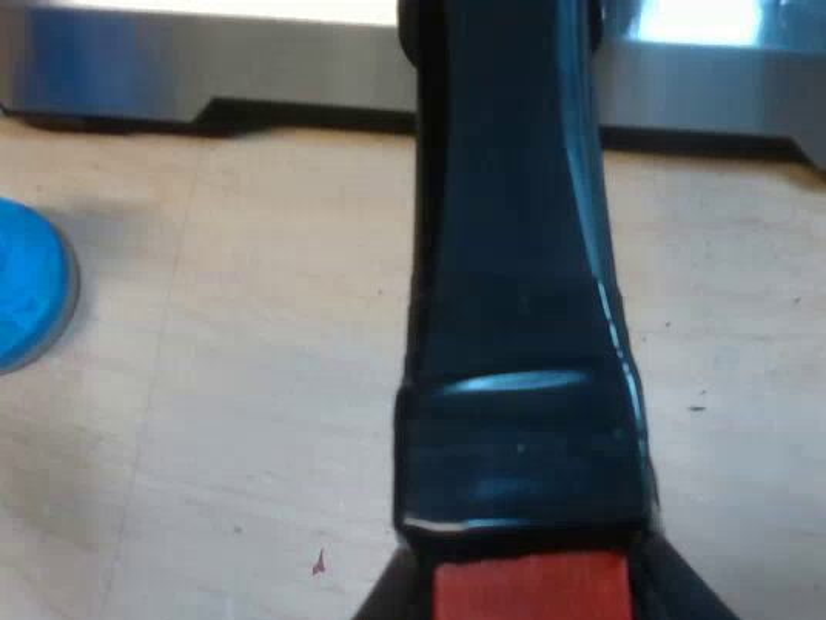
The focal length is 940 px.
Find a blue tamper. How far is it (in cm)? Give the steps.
Position in the image: (23, 299)
Edge pixels: (40, 213), (40, 357)
Apparent span = 357 - 213 = 144 px
Real span ≈ 4.0 cm
Depth = focal length · real span / apparent span = 940 · 4.0 / 144 = 26.1 cm
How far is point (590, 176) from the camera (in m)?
0.100
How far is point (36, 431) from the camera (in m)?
0.255
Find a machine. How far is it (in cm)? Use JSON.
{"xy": [771, 77], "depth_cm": 22.1}
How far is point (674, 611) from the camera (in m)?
0.086
